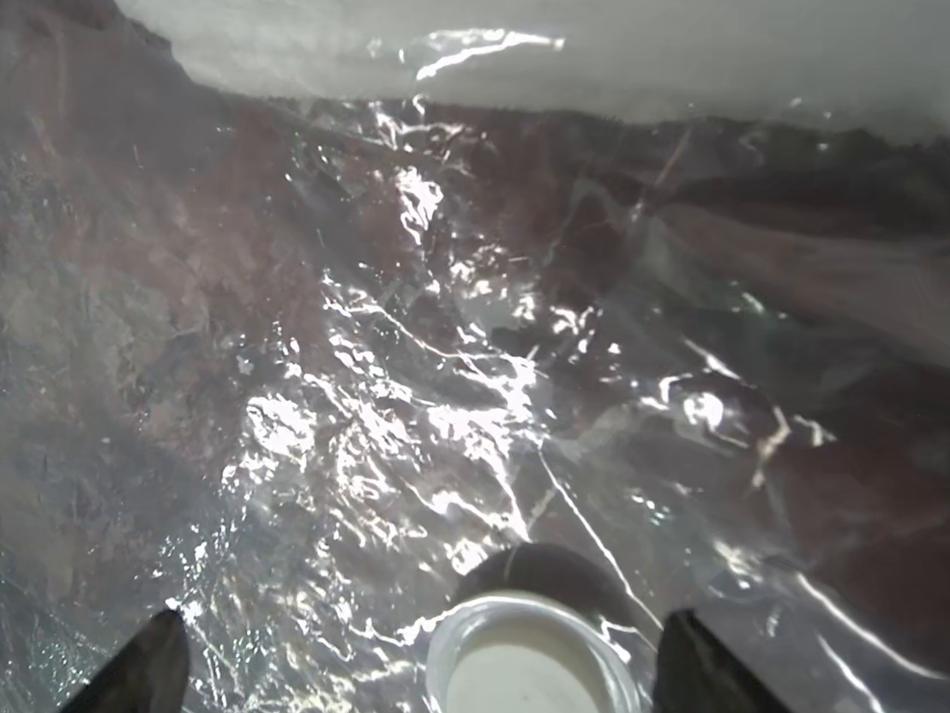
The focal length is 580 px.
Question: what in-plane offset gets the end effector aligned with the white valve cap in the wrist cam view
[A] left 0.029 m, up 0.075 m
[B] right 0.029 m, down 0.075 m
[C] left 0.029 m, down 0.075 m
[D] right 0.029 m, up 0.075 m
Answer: [B]

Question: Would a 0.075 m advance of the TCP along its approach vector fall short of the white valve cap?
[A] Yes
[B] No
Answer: [B]

